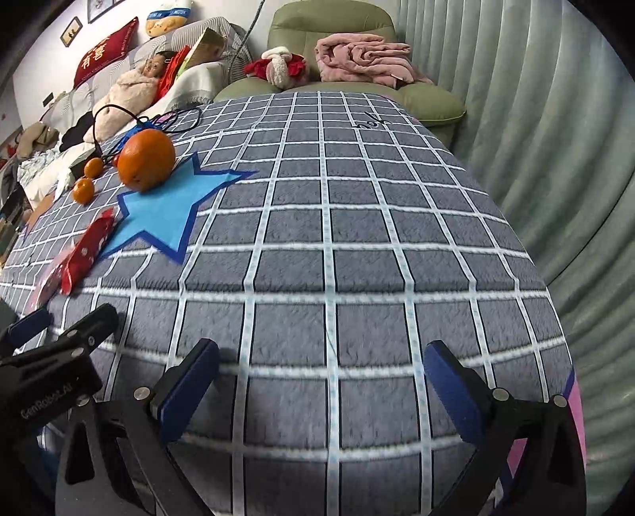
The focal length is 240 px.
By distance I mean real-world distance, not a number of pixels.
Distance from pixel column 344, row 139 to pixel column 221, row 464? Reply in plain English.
I'd say 11.5 in.

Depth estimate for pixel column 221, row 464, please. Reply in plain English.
Estimated at 3.0 in.

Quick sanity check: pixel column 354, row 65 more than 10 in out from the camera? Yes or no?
Yes

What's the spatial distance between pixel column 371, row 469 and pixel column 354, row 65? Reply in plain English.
Just about 46.3 in.

